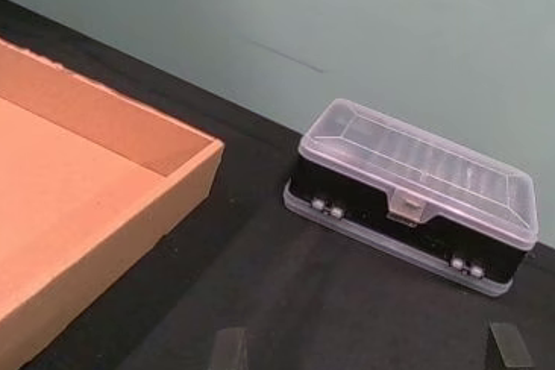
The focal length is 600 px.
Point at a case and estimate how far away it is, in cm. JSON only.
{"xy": [416, 190], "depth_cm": 36.0}
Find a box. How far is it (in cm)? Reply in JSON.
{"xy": [65, 275], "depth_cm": 23.0}
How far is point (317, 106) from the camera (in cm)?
77.5
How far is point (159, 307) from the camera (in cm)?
28.2
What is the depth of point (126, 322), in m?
0.27
